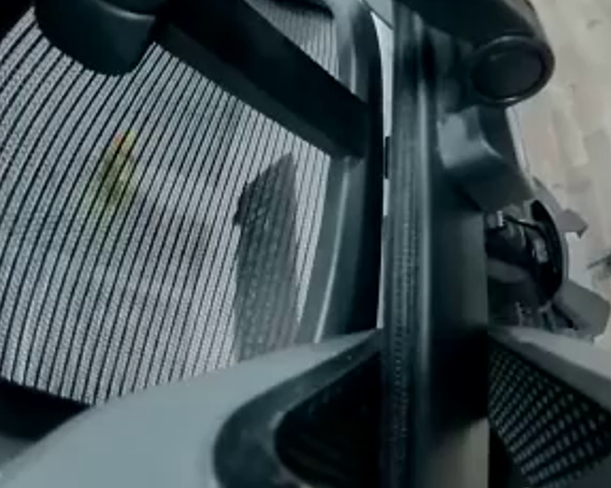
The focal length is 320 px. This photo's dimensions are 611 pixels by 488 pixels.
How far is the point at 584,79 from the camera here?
28.71 inches

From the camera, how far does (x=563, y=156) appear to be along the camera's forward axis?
792mm

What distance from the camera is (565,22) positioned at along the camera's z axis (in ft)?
2.601

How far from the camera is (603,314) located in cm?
40.6
